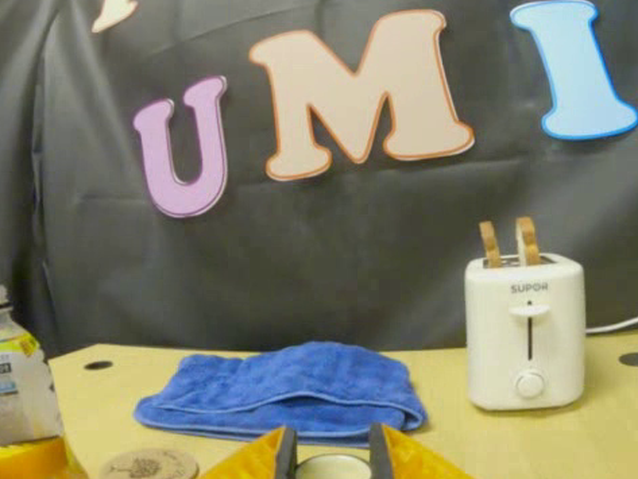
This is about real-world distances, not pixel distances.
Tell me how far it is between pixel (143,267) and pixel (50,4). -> 1092 millimetres
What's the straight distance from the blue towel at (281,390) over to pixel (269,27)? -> 821 millimetres
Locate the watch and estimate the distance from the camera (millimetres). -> I don't see the watch anywhere in the frame.
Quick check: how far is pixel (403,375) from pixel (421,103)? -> 529 millimetres
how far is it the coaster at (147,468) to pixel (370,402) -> 237 millimetres
